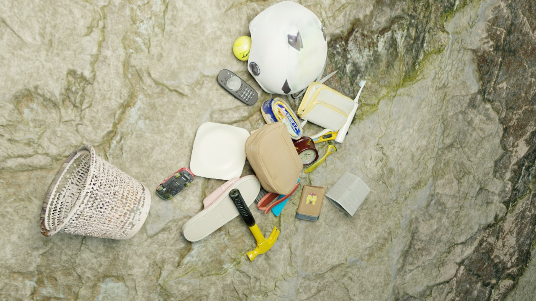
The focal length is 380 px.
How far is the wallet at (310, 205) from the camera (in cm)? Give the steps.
Opposite edges: (315, 186), (306, 220)
Physical size across the line of sight ≈ 11.8 cm
Size in pixels = sqrt((315 - 306)^2 + (220 - 186)^2) = 35 px
Depth = focal length * physical size / size in pixels = 380 * 11.8 / 35 = 128.1 cm
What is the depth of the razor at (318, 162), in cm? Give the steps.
Opposite edges: (332, 142), (306, 173)
Physical size across the line of sight ≈ 13.1 cm
Size in pixels = sqrt((332 - 306)^2 + (173 - 142)^2) = 40 px
Depth = focal length * physical size / size in pixels = 380 * 13.1 / 40 = 124.5 cm
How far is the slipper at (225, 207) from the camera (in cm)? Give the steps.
Opposite edges: (187, 240), (258, 180)
Physical size across the line of sight ≈ 27.6 cm
Size in pixels = sqrt((258 - 187)^2 + (240 - 180)^2) = 93 px
Depth = focal length * physical size / size in pixels = 380 * 27.6 / 93 = 112.8 cm
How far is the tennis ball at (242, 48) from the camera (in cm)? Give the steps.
Opposite edges: (242, 35), (242, 61)
Physical size across the line of sight ≈ 6.9 cm
Size in pixels = 61 - 35 = 26 px
Depth = focal length * physical size / size in pixels = 380 * 6.9 / 26 = 100.8 cm
